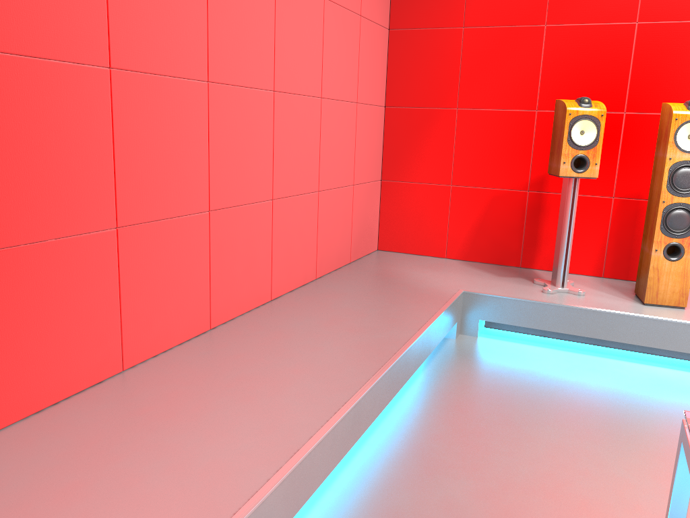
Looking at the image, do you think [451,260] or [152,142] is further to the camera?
[451,260]

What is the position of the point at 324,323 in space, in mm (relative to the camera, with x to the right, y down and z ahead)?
(-91, 285, 2651)

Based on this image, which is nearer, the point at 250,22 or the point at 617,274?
the point at 250,22

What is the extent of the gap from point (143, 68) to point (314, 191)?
1.39 meters

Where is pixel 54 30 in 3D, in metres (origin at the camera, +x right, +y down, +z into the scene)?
(-0.80, -0.63, 1.65)

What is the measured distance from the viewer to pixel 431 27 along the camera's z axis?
3.87 metres

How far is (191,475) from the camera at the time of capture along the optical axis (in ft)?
4.82

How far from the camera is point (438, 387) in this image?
2.63m

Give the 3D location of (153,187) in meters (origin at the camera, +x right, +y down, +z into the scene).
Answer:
(-0.67, -0.25, 2.09)

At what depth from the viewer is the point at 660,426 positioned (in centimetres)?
235

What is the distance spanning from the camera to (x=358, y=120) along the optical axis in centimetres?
370

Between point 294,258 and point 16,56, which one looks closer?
point 16,56

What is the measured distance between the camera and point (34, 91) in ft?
5.29

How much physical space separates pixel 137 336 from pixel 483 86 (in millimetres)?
2715

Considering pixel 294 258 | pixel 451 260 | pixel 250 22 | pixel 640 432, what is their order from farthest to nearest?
pixel 451 260
pixel 294 258
pixel 250 22
pixel 640 432

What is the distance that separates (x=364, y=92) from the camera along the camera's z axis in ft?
12.2

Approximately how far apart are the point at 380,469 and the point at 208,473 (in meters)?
0.70

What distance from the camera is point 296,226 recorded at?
10.2 feet

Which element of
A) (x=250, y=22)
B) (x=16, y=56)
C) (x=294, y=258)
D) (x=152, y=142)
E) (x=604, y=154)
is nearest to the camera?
(x=16, y=56)

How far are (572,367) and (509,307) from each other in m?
0.45

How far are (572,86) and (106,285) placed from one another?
294 centimetres

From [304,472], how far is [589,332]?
201cm

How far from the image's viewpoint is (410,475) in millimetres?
1951
